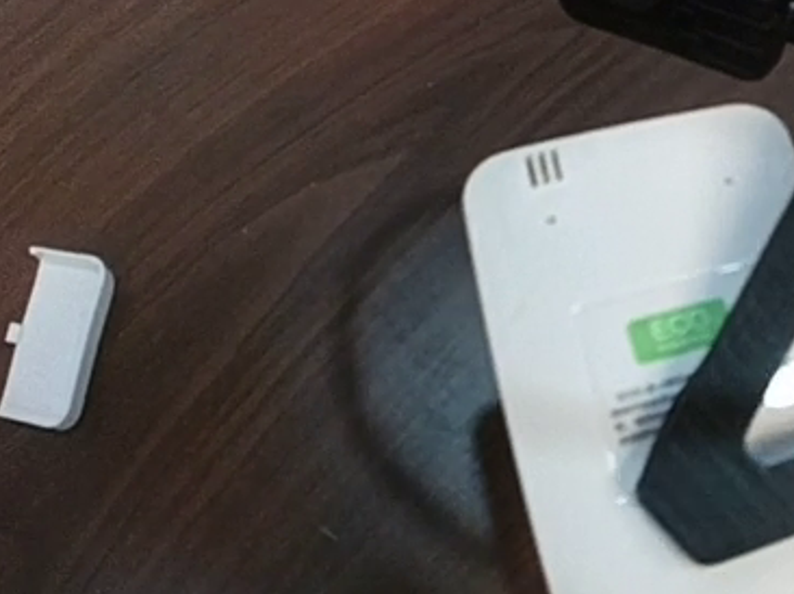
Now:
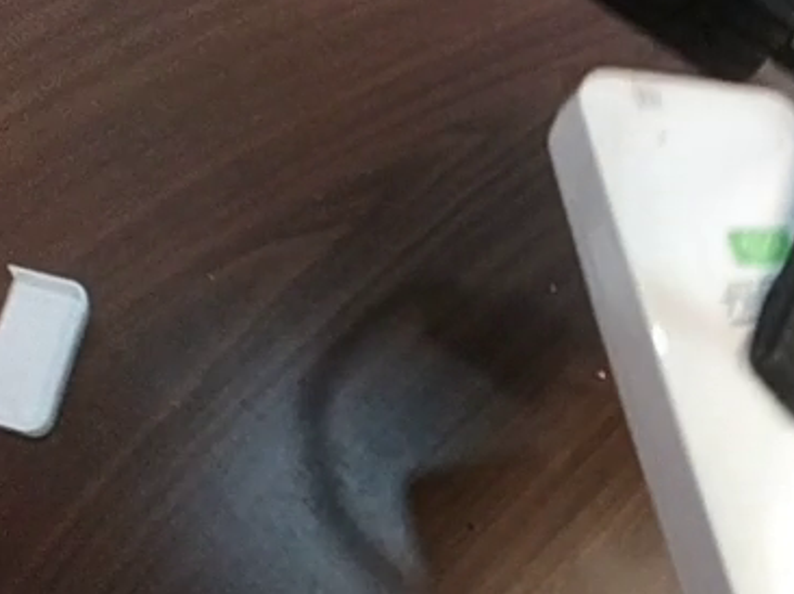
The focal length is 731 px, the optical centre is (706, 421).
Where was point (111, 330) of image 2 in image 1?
[139, 303]
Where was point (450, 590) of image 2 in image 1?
[522, 593]
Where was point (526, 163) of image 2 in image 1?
[629, 57]
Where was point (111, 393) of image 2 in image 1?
[141, 374]
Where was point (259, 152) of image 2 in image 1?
[301, 79]
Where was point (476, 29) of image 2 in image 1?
out of view
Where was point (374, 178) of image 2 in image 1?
[437, 92]
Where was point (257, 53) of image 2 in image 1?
out of view
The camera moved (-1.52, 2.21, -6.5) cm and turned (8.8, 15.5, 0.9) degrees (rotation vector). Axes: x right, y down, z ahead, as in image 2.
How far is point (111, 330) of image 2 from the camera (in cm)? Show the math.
Same point in image 1: (139, 303)
Lens distortion: too large to triangulate
Estimated depth ≈ 19.7 cm
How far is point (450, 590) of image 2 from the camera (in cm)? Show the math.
Same point in image 1: (522, 593)
Lens distortion: too large to triangulate
Estimated depth ≈ 23.7 cm
